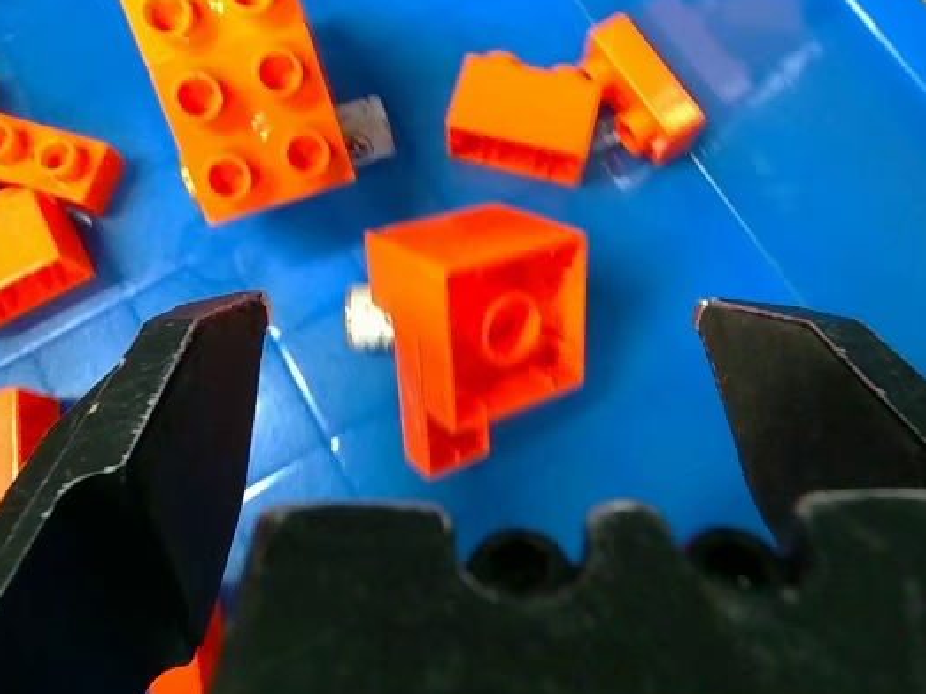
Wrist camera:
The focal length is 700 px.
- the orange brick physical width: 3.5 cm
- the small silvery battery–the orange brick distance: 2.8 cm
